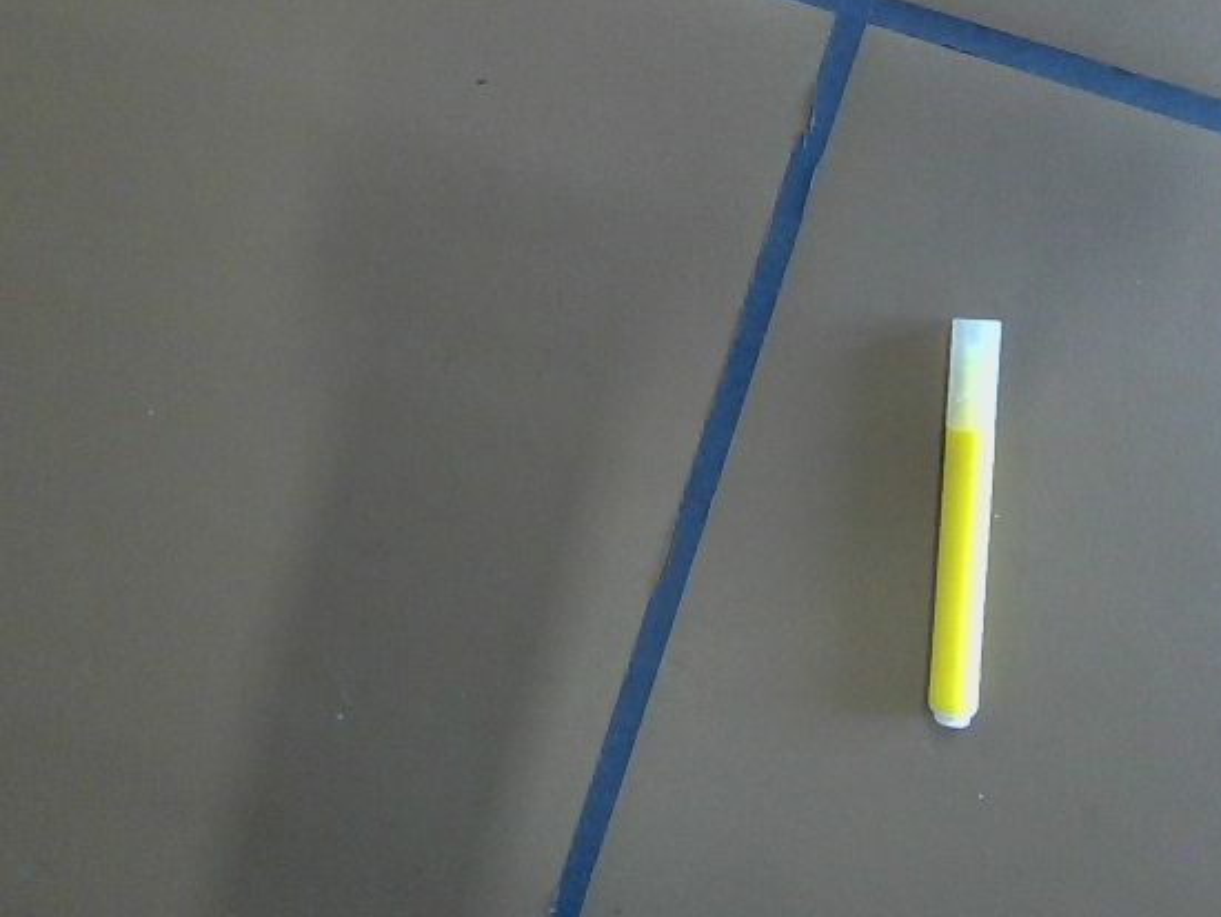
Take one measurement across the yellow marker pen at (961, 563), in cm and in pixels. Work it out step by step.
Physical size ≈ 13.4 cm
Edge pixels: (952, 727), (976, 321)
Apparent size = √((976 - 952)² + (727 - 321)²) = 407 px
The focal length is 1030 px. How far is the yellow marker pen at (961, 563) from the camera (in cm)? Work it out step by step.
Depth = focal length × physical size / apparent size = 1030 × 13.4 / 407 = 33.9 cm
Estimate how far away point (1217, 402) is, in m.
0.336
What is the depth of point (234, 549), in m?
0.348
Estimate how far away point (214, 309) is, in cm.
34.4
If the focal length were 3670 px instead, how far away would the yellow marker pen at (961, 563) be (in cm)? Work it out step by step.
Depth = focal length × physical size / apparent size = 3670 × 13.4 / 407 = 120.8 cm
